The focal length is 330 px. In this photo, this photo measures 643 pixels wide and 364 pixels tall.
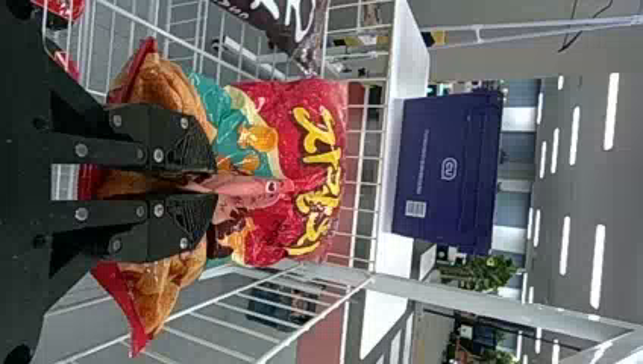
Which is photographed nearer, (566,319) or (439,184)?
(566,319)

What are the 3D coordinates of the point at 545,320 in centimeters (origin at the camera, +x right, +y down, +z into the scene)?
(17.8, 11.4, 26.5)

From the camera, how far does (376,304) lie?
1090 mm

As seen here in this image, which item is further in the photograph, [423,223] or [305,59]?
[423,223]

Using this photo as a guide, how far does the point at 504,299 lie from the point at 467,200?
82.2cm

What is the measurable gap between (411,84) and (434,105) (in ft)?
0.619

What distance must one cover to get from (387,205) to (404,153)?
0.200 metres

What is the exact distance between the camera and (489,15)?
182.7 cm

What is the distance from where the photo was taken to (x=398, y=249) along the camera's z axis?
1.259 m

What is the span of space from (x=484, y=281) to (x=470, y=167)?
7360mm

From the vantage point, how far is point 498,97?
1.035 m

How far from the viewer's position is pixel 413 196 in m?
1.143

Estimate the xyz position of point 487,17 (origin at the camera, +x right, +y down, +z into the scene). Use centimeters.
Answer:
(90.4, -91.6, 183.3)

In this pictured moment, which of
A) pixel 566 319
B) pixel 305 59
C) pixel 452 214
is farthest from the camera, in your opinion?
pixel 452 214

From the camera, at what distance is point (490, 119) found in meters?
1.042

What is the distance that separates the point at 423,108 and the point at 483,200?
0.374 metres

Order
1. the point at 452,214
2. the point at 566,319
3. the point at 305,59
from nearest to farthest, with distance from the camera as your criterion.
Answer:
the point at 566,319, the point at 305,59, the point at 452,214

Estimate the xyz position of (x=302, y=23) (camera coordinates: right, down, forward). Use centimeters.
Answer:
(-2.1, -13.8, 28.8)

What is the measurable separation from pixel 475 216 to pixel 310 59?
2.861 ft

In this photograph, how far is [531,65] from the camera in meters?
2.116

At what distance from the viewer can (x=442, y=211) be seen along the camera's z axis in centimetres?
108.9

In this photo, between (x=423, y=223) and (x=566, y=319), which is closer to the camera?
(x=566, y=319)

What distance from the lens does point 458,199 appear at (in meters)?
1.064
